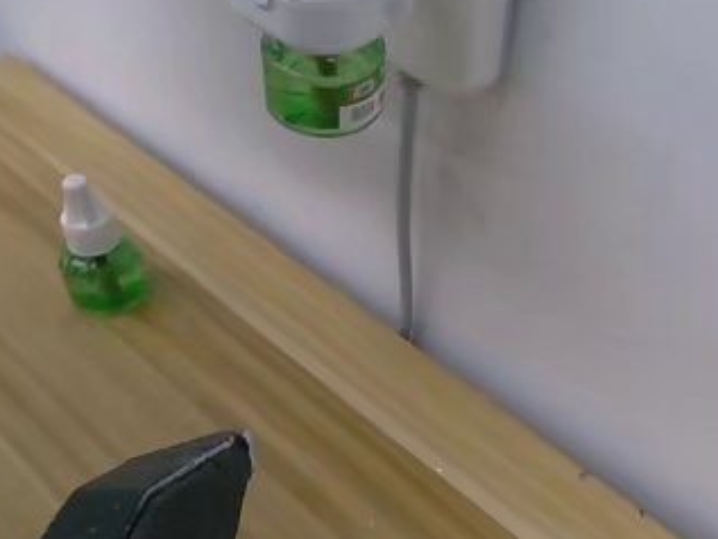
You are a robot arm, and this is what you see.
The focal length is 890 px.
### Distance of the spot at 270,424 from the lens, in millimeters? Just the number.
477

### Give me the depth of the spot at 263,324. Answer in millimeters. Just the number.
532

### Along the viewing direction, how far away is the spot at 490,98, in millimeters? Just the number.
395

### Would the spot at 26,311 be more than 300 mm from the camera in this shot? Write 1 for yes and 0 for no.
1

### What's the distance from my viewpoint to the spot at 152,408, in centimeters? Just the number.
49.3

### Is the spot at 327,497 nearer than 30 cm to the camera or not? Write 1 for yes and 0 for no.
0

